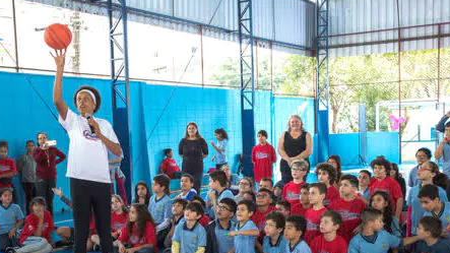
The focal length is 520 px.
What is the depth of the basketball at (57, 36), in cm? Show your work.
Edge pixels: (43, 36), (72, 36)
Actual span ~ 22.1 cm
Span in the image = 72 - 43 = 29 px
Distance = focal length * actual span / span in the image = 520 * 22.1 / 29 = 396.3 cm
